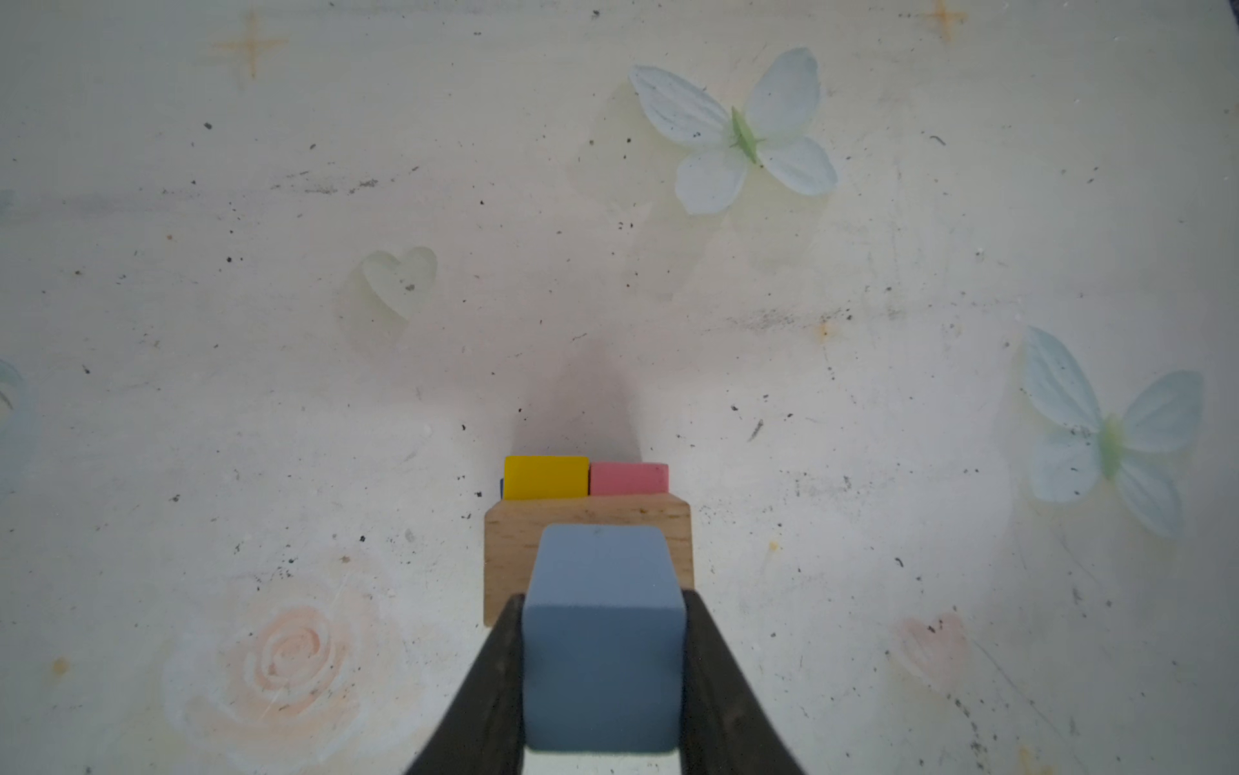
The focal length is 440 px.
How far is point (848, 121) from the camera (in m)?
0.238
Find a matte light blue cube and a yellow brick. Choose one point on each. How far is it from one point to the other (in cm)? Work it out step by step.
Matte light blue cube: pixel (604, 617), depth ≈ 7.8 cm
Yellow brick: pixel (535, 475), depth ≈ 15.5 cm
Difference in the image plane ≈ 2.5 cm
Depth difference = 15.5 − 7.8 = 7.7 cm
Distance = √(difference in the image plane² + depth difference²) = √(2.5² + 7.7²) = 8.1 cm
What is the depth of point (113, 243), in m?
0.197
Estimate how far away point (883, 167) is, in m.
0.235
